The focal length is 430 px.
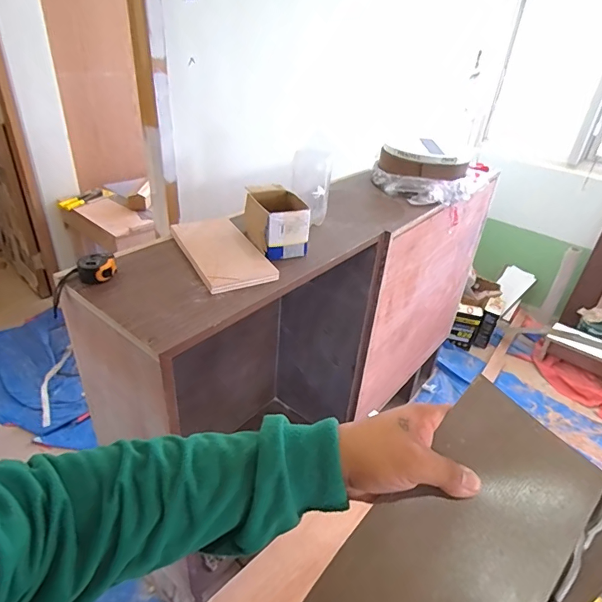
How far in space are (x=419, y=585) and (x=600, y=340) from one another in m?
2.564

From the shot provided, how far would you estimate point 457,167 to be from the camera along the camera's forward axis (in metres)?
1.312

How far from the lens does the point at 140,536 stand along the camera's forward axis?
322 millimetres

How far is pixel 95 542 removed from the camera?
12.34 inches

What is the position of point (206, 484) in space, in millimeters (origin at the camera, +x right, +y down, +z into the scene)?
(-72, 140, 332)

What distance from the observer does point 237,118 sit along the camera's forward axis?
4.530 ft

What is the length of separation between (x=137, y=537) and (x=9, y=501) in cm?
9.1

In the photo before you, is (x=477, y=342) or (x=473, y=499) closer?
(x=473, y=499)

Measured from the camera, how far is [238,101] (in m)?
1.367

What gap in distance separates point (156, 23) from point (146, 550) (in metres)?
1.180

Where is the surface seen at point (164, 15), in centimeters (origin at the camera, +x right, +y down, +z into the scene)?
(-33.7, -70.3, 107.0)

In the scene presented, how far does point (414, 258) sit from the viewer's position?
129.7 cm

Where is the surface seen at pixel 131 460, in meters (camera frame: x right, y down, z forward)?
(-0.133, 0.125, 0.340)

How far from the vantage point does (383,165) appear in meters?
1.345

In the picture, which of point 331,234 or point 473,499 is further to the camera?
point 331,234

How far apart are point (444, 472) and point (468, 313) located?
2237mm

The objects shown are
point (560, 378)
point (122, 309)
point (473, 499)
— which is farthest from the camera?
point (560, 378)

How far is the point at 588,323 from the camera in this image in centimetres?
242.3

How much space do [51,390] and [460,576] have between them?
2.172m

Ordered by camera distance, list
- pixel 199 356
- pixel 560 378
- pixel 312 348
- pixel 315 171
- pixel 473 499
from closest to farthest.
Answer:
pixel 473 499, pixel 315 171, pixel 199 356, pixel 312 348, pixel 560 378

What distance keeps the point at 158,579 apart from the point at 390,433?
4.598 feet

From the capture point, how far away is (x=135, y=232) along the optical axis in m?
2.055

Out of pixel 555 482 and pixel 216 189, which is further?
pixel 216 189
